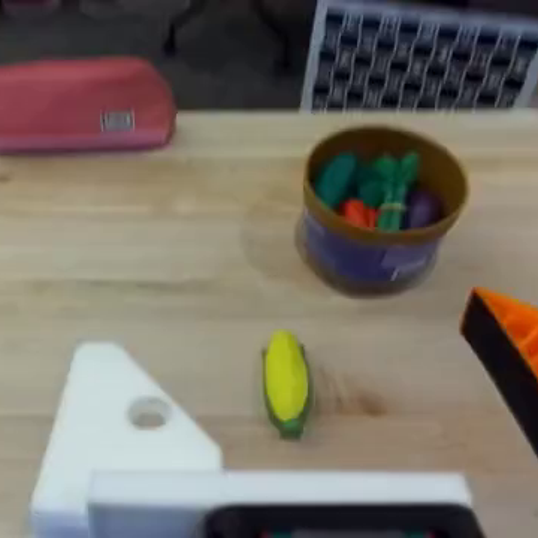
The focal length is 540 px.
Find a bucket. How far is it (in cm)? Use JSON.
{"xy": [366, 260], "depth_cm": 45.6}
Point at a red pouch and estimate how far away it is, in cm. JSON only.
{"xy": [56, 105], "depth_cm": 60.4}
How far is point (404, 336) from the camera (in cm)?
48.0
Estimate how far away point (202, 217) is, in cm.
57.6
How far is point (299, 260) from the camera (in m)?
0.537
